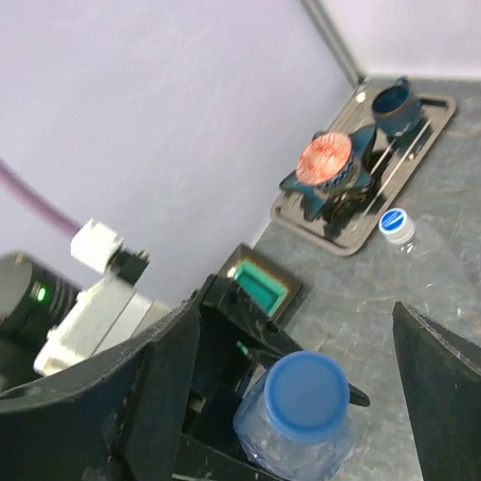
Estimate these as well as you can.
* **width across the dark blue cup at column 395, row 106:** 0.08 metres
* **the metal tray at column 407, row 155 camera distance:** 0.73 metres
